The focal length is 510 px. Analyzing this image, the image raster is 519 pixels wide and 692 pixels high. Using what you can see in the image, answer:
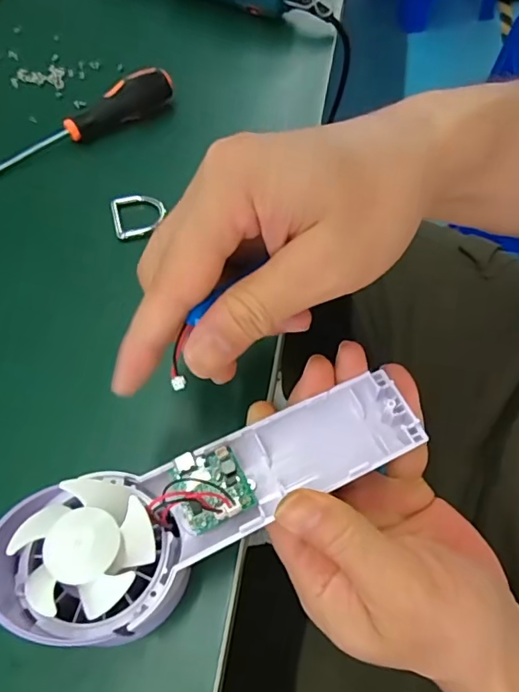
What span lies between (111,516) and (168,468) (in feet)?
0.10

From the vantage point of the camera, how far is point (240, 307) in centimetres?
19.6

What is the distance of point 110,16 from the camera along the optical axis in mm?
452

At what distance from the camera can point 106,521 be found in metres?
0.19

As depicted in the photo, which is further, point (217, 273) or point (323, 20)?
point (323, 20)

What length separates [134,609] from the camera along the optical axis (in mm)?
190

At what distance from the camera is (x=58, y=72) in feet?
1.35

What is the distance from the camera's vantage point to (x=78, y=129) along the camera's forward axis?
365 millimetres

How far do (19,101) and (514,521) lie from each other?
0.46 metres

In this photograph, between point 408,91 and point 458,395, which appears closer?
point 458,395

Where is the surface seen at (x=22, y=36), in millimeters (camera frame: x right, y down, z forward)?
(-183, -241, 440)

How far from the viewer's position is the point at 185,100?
412mm

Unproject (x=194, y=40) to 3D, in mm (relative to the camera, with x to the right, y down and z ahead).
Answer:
(-51, -250, 446)

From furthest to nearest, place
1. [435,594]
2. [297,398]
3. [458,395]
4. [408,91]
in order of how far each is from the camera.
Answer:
[408,91] → [458,395] → [297,398] → [435,594]

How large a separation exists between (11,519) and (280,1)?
1.395 ft

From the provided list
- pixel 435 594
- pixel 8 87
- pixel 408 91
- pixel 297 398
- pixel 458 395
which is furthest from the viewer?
pixel 408 91

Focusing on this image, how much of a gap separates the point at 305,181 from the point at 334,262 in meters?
0.03

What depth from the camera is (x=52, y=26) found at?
44.3 cm

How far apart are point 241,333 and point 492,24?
7.526 feet

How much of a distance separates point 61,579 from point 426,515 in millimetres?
164

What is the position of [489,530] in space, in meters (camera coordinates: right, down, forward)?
(0.156, 0.126, 0.328)

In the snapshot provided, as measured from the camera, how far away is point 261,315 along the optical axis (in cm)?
19.6

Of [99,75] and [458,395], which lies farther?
[458,395]
